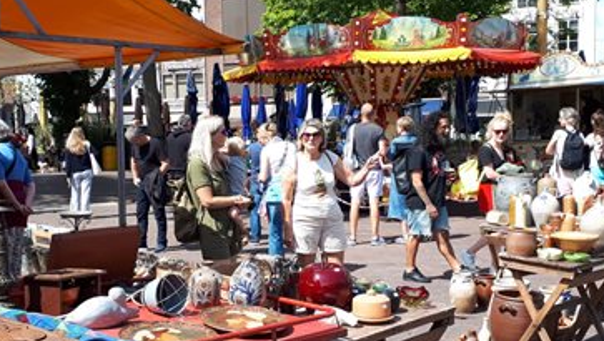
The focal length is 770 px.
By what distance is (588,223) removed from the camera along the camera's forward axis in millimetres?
5832

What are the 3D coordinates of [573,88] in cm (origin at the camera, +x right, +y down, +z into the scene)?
(781, -234, 2317)

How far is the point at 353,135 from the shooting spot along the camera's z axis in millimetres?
11983

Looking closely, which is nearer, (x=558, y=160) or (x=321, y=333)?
(x=321, y=333)

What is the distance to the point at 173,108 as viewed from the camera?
163 ft

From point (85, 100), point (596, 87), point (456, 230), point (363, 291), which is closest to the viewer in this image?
point (363, 291)

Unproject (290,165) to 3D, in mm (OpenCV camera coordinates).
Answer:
(-104, -42, 6622)

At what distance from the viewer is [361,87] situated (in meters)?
16.2

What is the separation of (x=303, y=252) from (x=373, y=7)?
2155 centimetres

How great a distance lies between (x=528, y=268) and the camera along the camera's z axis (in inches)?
217

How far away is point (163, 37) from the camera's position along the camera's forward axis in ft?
18.1

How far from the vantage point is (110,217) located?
14.8m

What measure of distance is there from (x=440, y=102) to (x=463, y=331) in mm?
23618

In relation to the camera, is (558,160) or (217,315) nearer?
(217,315)

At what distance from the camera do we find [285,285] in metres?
4.13

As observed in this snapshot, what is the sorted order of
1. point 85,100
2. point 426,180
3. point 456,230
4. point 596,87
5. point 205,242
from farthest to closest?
point 85,100
point 596,87
point 456,230
point 426,180
point 205,242

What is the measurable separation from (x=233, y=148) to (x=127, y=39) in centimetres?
393

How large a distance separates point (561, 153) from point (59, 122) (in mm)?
26160

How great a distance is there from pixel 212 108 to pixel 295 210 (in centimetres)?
1149

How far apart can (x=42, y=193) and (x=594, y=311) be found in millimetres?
16816

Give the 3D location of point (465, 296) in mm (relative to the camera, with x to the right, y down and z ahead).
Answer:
(1462, 1143, 7021)

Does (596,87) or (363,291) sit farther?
(596,87)

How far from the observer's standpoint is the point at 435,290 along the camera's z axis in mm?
8041
